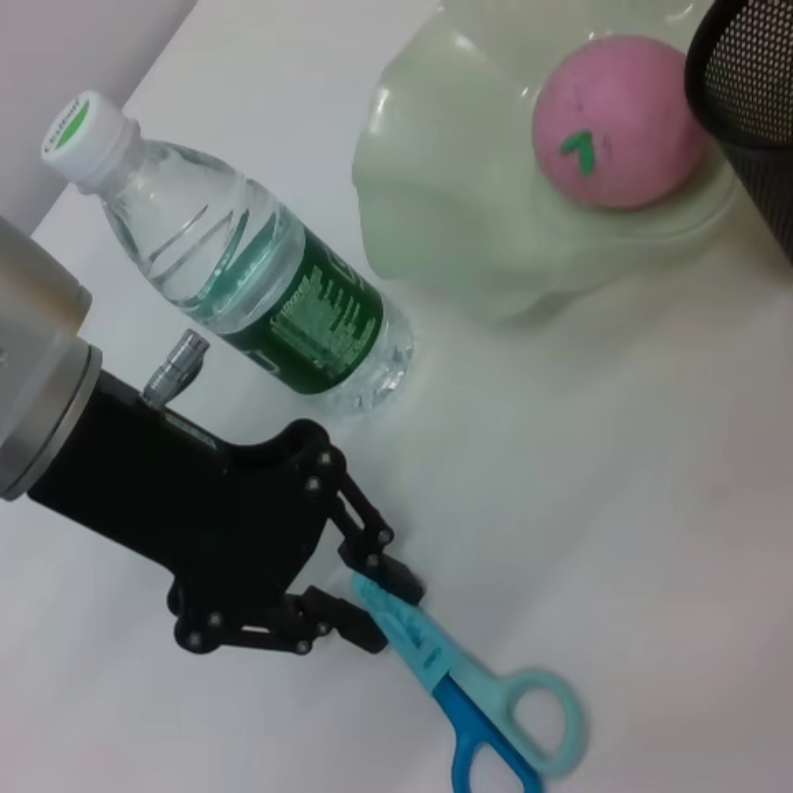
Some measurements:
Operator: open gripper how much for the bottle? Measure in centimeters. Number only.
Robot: 6
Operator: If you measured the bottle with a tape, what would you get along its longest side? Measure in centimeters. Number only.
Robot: 18
